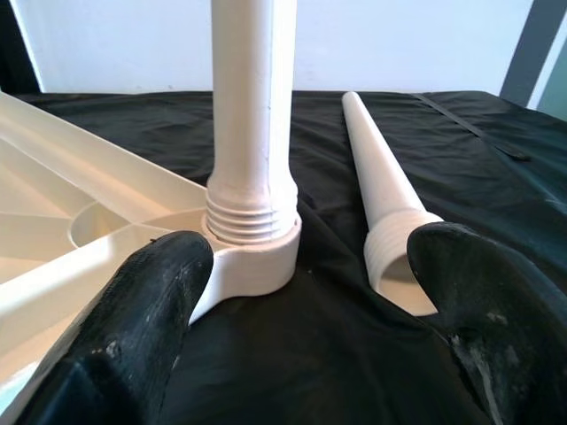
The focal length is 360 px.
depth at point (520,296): 6 centimeters
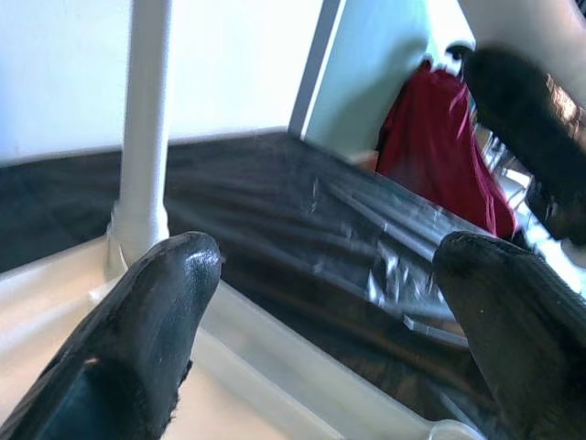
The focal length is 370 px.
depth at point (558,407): 6 centimeters
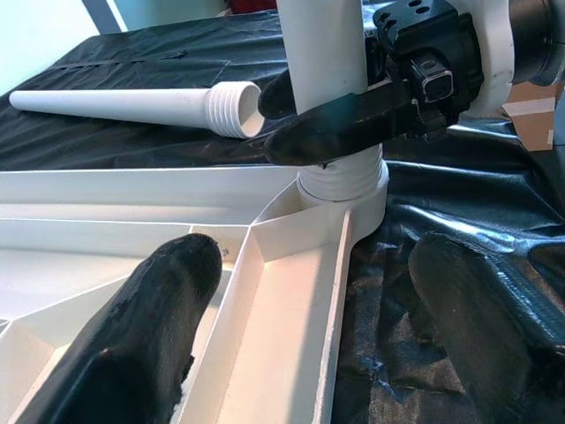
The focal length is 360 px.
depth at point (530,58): 16 centimeters
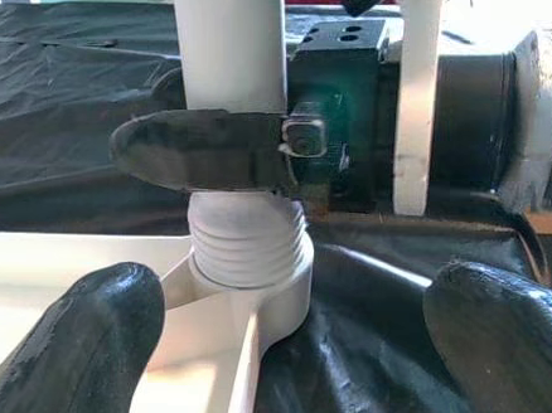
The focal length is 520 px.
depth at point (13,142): 38 centimeters
